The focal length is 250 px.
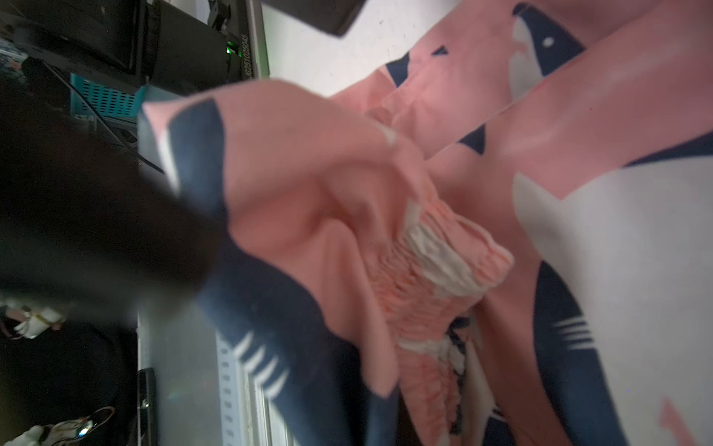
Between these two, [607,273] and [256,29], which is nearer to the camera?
[607,273]

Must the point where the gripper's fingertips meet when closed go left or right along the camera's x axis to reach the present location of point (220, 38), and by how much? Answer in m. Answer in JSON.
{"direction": "left", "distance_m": 0.119}

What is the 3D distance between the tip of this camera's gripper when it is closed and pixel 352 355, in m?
0.032

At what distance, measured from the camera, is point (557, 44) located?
0.256 ft

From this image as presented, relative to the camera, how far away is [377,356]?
67mm

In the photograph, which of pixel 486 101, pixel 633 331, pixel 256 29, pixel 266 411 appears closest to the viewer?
pixel 633 331

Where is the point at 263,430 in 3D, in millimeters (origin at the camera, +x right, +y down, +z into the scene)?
(-71, 148, 190)

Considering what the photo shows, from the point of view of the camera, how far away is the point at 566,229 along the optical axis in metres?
0.074

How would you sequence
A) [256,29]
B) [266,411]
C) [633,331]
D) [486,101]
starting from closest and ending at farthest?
[633,331] → [486,101] → [266,411] → [256,29]

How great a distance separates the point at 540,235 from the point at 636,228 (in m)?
0.021

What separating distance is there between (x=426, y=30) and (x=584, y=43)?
0.186 ft

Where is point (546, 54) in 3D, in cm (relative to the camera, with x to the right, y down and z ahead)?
(6.1, -5.0, 8.0)

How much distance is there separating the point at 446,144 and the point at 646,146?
5.3cm

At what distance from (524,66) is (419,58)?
0.042 meters

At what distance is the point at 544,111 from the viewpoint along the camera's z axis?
0.076m

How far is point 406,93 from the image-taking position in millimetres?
112

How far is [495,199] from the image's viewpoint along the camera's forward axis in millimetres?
84

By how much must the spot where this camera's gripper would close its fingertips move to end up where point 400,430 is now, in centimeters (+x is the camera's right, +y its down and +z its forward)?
(1.0, -0.4, -3.6)

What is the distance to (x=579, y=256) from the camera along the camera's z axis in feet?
0.239

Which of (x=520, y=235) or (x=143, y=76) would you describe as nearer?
(x=520, y=235)

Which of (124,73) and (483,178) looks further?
(124,73)

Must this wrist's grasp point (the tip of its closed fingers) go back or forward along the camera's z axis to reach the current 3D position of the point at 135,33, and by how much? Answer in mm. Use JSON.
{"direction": "forward", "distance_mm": 90}

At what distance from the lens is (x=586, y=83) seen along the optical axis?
71mm

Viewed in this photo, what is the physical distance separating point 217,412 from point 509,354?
0.281 m

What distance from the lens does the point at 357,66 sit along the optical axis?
13.4cm

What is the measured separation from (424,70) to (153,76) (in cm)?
21.9

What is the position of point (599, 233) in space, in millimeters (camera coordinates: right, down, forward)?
(68, 3, 70)
